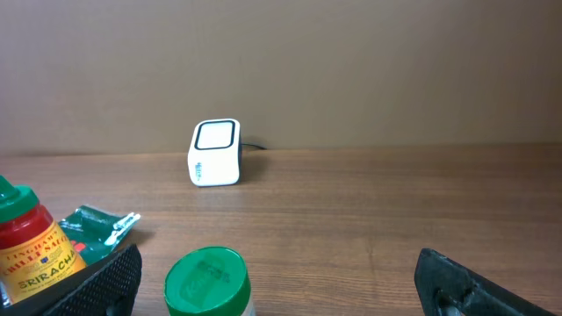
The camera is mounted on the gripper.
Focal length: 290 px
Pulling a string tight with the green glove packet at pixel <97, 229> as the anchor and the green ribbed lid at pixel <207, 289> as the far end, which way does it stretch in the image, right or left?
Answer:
right
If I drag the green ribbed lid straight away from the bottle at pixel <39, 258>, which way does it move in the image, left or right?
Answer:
right
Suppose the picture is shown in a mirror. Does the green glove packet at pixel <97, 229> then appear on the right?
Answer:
yes
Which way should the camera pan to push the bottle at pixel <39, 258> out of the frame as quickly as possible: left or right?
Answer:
right
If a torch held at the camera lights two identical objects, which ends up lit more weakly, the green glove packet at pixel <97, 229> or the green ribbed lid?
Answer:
the green glove packet
